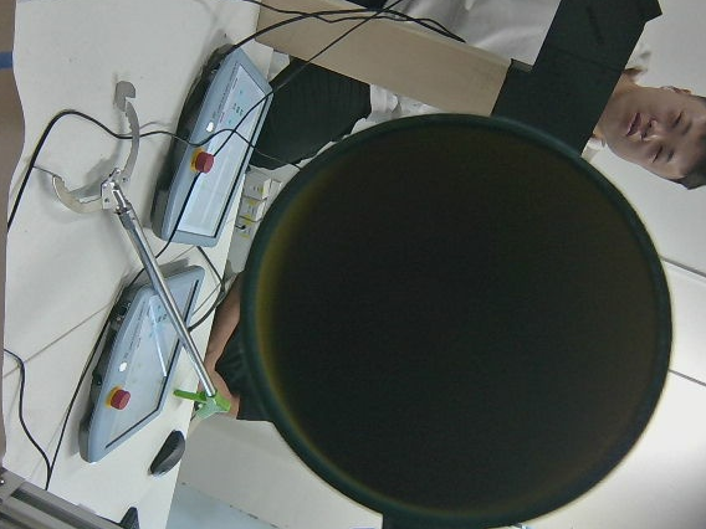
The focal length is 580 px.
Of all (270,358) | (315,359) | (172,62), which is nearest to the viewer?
(270,358)

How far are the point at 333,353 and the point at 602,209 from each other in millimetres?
78

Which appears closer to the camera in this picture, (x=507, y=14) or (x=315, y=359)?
(x=315, y=359)

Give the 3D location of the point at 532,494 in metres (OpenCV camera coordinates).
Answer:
(0.037, 0.048, 0.120)

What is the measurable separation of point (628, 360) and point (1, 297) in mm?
453

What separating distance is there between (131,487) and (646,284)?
4.281 feet

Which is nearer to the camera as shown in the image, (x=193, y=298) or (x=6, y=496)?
(x=6, y=496)

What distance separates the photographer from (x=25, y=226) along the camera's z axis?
598 mm

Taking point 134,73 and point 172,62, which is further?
point 172,62

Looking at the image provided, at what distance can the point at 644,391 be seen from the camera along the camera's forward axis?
109 mm

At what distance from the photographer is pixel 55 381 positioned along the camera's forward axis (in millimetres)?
769

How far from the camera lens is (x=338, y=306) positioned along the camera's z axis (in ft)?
0.537

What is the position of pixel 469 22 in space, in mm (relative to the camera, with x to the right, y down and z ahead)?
(258, -538, 1270)

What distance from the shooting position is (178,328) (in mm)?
949

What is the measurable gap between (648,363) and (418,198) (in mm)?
63

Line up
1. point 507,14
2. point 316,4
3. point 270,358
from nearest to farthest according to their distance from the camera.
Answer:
point 270,358 → point 316,4 → point 507,14

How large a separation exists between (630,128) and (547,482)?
128.8 cm

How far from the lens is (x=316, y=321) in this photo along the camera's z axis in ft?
0.498

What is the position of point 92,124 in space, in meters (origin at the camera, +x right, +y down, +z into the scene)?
(-0.283, -0.152, 0.634)

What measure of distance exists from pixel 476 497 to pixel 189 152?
757 mm

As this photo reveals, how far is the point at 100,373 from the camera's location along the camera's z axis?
853mm

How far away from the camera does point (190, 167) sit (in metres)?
0.816

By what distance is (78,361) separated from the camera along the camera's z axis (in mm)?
805
